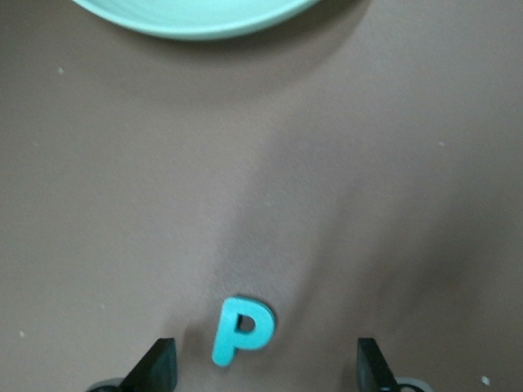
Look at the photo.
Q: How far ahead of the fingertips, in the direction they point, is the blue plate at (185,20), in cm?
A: about 2.4 centimeters
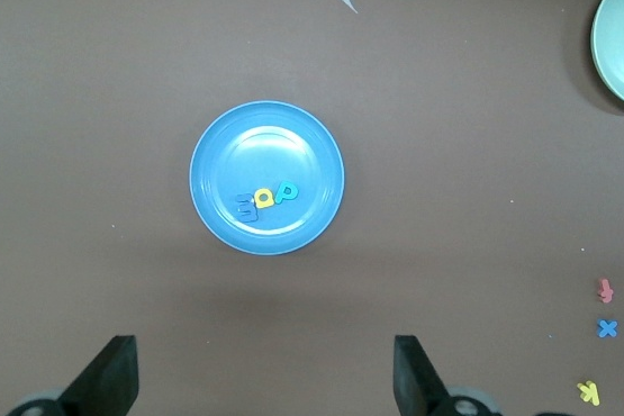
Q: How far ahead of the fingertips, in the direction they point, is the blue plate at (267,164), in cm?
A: about 41.6 centimeters
